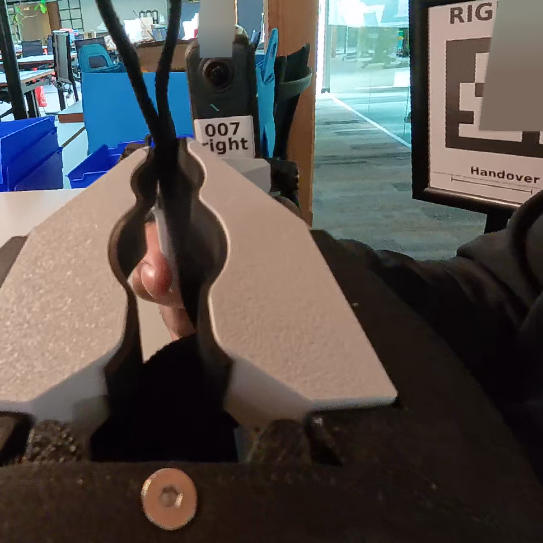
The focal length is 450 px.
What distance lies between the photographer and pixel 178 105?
32.91 inches

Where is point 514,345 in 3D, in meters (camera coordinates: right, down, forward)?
(0.157, 0.043, 0.369)

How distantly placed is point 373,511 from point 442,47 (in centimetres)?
70.0

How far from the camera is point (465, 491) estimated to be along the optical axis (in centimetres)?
6.6

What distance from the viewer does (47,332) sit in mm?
71

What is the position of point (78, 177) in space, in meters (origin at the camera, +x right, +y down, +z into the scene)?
(-0.340, -0.166, 0.723)

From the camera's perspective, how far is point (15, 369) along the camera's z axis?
0.213 ft

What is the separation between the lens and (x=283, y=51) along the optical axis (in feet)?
5.237

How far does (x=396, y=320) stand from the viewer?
8.4 cm

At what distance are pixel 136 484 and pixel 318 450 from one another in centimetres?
2.5

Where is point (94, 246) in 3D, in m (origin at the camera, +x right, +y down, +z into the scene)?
(-0.036, -0.005, 0.086)

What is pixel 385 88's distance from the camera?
180.46 inches

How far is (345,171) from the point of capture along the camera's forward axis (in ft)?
11.231

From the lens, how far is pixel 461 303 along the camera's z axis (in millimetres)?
393
